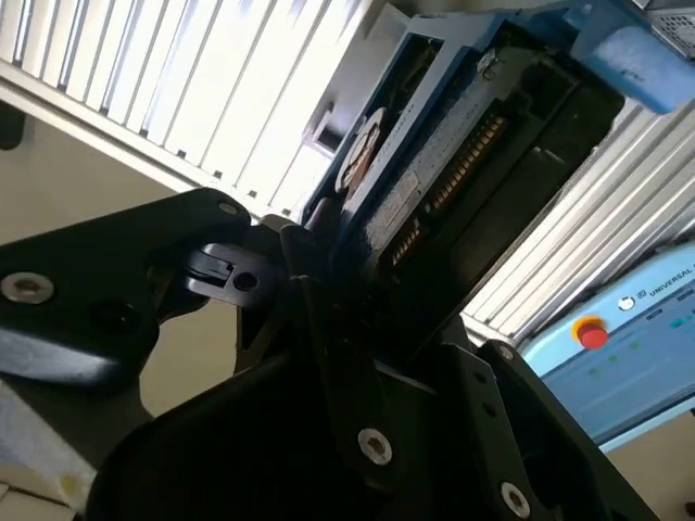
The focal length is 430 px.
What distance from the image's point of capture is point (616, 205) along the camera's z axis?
45.2cm

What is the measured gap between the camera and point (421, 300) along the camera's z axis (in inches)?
3.94

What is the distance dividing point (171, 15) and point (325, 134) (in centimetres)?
16.8

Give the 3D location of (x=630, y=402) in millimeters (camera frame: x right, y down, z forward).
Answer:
(364, 183, 546)

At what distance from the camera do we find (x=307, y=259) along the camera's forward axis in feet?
0.38

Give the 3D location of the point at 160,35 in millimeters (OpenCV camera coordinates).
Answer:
(-167, -201, 381)

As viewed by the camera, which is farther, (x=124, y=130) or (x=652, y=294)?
(x=652, y=294)

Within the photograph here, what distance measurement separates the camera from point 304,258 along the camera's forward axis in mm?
114

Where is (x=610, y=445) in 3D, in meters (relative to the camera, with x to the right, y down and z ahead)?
(0.360, 0.253, 0.579)

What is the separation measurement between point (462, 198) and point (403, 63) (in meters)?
0.09

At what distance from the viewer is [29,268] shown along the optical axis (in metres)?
0.07

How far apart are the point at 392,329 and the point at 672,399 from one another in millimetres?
624

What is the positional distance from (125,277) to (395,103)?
0.376 feet

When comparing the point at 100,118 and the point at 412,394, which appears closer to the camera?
the point at 412,394

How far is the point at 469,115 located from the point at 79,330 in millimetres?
85

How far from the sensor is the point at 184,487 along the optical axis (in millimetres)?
55

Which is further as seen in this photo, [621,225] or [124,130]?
[621,225]

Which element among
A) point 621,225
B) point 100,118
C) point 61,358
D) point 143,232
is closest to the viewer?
point 61,358

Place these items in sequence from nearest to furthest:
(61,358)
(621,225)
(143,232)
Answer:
(61,358), (143,232), (621,225)

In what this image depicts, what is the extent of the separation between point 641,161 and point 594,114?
1.422ft

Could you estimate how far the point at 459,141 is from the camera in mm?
93

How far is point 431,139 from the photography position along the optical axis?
108mm

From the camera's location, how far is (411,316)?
102mm
